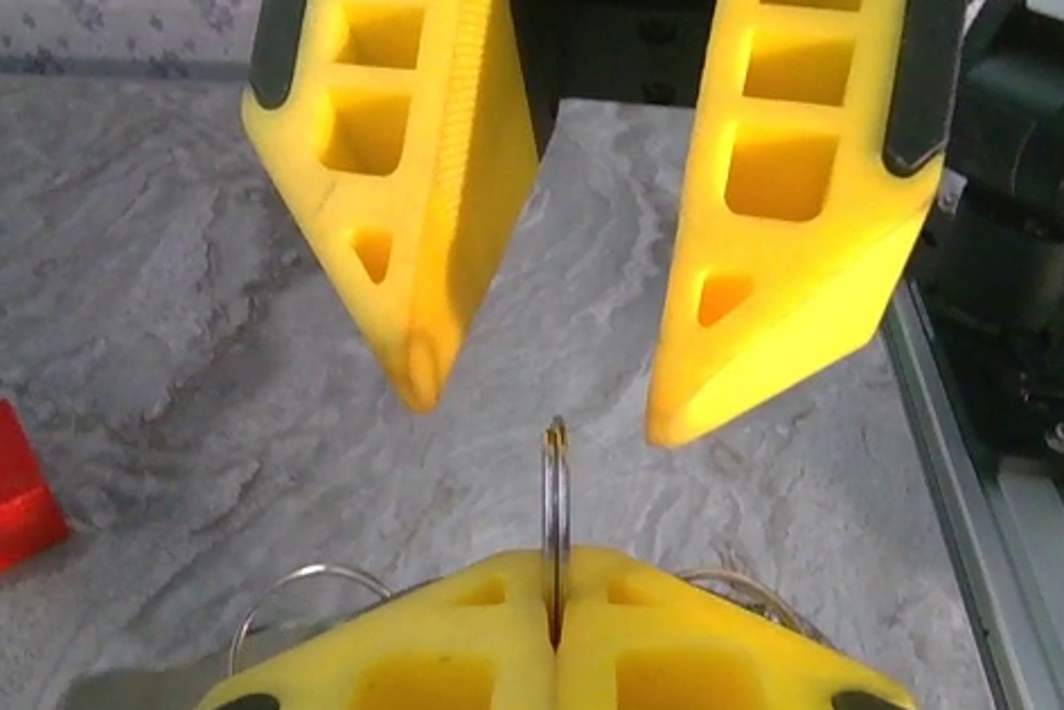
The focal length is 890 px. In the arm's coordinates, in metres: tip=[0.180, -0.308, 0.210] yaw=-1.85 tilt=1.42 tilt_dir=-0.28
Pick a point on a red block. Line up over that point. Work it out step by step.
Red block: pixel (1, 501)
Going straight down, the gripper lands: below the picture
Gap right in the picture: about -0.198 m
Gap up in the picture: about 0.153 m
Picture right, in the arm's axes = (cos(yaw), sin(yaw)) = (cos(-1.85), sin(-1.85)) = (-0.276, -0.961)
Picture up, in the arm's axes = (-sin(yaw), cos(yaw)) = (0.961, -0.276)
Move = gap right * picture right + gap up * picture up = -0.198 * (-0.276, -0.961) + 0.153 * (0.961, -0.276) = (0.202, 0.148) m
Target = tip + move = (0.180, -0.308) + (0.202, 0.148) = (0.382, -0.160) m
Distance to move = sqrt(0.202^2 + 0.148^2) = 0.250 m
Lined up already (within 0.02 m)? 0.250 >= 0.02, so no
